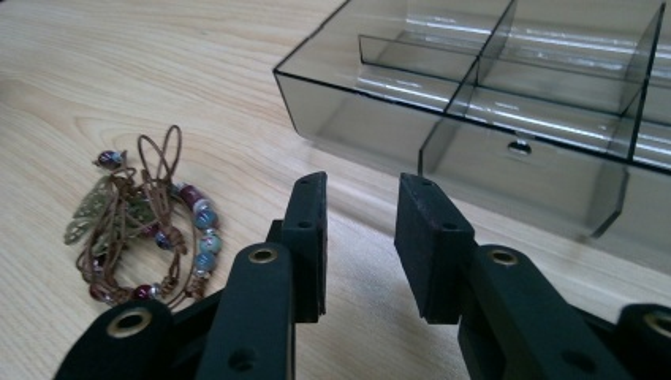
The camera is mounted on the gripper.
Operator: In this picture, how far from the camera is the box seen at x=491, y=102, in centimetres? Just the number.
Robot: 16.8
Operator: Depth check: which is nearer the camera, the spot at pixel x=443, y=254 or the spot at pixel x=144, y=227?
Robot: spot at pixel x=443, y=254
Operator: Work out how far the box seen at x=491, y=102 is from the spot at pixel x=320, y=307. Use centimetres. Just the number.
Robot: 13.9
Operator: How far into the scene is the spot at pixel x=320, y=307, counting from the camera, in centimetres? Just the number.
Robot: 7.8
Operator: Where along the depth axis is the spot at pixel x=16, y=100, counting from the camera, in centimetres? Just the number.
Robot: 25.2
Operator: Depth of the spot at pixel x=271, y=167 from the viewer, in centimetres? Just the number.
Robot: 16.7
